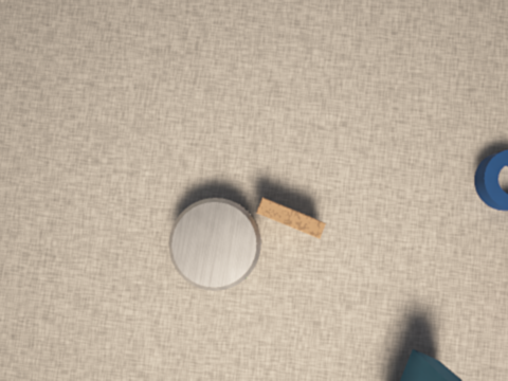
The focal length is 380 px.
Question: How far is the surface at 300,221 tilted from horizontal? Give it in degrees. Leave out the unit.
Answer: 0

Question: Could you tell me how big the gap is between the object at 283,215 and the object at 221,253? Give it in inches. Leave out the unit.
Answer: 0.2

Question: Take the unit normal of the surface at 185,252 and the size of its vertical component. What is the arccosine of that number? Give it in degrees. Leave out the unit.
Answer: 0

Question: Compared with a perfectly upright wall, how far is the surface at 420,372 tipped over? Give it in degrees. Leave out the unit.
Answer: 0

